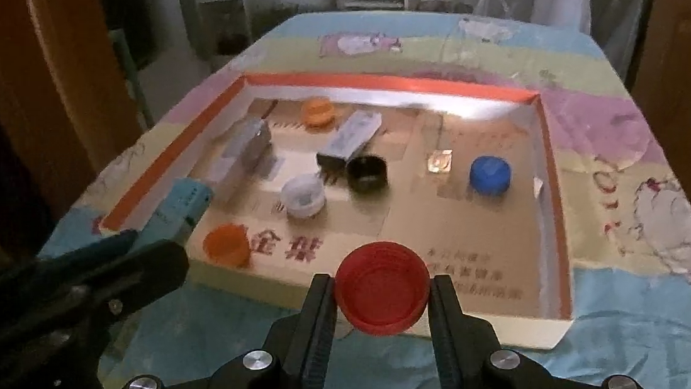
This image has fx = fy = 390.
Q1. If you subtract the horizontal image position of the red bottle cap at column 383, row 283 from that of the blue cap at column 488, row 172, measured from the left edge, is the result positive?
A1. yes

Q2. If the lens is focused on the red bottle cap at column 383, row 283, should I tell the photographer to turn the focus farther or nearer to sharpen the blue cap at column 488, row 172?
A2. farther

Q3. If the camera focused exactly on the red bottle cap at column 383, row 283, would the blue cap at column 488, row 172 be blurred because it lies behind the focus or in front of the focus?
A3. behind the focus

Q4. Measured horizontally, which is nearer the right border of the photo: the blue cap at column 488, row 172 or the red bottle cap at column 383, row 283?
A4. the blue cap

